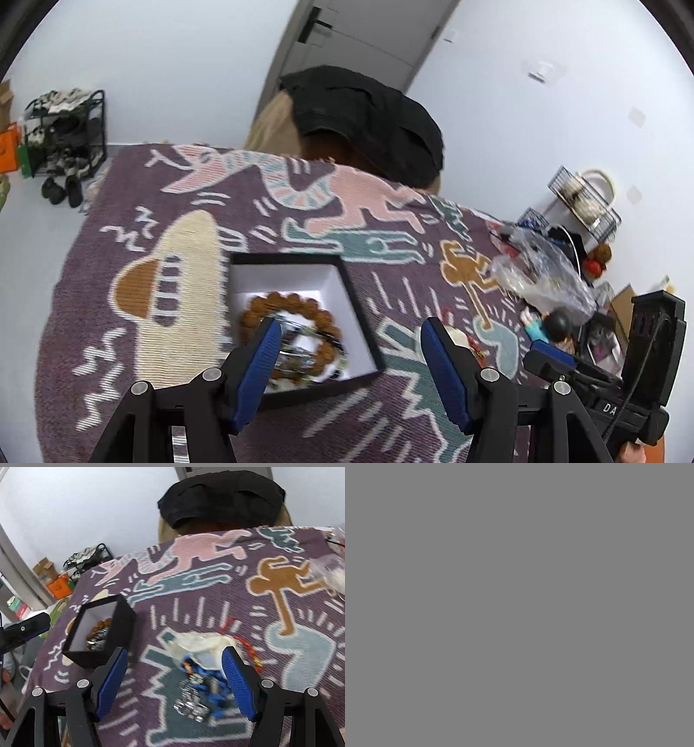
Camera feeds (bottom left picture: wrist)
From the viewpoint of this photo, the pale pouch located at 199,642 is 213 millimetres away.
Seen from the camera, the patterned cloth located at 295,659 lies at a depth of 170 millimetres.
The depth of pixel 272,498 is 421 millimetres.
